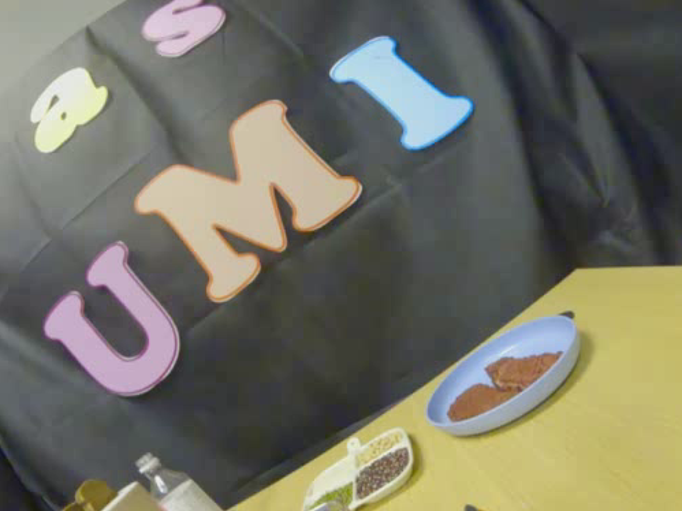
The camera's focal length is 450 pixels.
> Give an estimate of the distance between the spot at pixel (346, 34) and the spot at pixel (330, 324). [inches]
About 27.9 inches, straight-line.
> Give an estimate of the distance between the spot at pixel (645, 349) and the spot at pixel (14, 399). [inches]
About 49.1 inches, straight-line.
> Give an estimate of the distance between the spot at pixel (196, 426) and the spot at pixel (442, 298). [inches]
About 23.3 inches, straight-line.
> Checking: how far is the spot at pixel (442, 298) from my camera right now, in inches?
About 31.3 inches.
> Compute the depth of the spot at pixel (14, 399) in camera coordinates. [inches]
33.0 inches or so.
